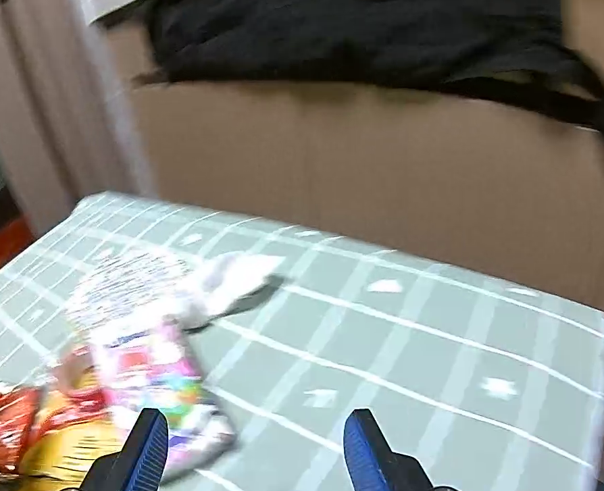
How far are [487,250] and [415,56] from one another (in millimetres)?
242

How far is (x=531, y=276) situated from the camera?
44.9cm

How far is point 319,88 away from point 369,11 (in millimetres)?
145

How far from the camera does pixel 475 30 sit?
35.2cm

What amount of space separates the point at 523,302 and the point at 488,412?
0.097 metres

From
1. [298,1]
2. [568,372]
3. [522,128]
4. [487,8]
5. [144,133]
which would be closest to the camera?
[568,372]

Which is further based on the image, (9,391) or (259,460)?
(9,391)

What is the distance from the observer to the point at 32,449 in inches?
8.38

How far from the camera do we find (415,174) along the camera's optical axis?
1.652 ft

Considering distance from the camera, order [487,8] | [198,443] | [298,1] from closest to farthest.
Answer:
[198,443]
[487,8]
[298,1]

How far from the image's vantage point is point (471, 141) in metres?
0.429

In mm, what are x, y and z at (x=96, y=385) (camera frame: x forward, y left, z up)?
(244, 138, -91)

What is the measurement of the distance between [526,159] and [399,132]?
0.158 meters

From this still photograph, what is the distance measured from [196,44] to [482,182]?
0.475 metres

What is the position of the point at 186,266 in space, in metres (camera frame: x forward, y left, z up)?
(0.357, 0.101, -0.017)

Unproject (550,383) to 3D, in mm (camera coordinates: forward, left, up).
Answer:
(211, -154, -76)

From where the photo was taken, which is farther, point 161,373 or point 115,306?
point 115,306

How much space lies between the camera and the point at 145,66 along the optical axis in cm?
74.9

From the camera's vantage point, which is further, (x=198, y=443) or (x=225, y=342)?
(x=225, y=342)

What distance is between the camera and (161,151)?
0.880 metres

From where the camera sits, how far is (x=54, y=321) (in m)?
0.329

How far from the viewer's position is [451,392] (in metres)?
0.219

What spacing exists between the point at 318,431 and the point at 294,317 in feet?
0.304
